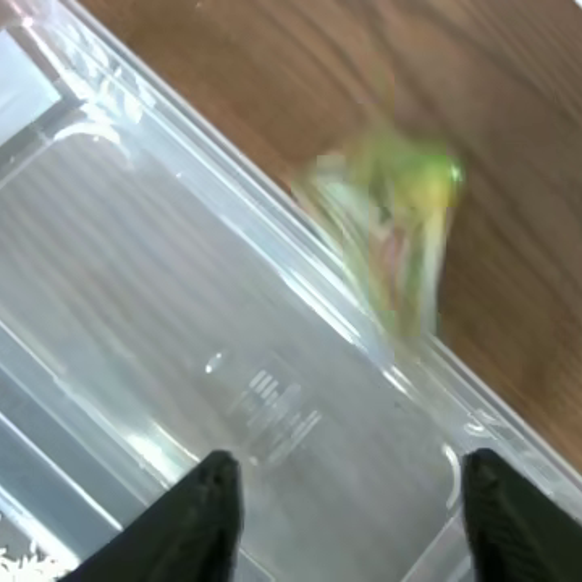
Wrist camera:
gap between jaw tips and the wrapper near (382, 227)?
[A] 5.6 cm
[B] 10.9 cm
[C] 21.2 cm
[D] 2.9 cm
[C] 21.2 cm
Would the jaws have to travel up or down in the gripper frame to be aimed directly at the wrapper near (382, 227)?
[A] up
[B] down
[B] down
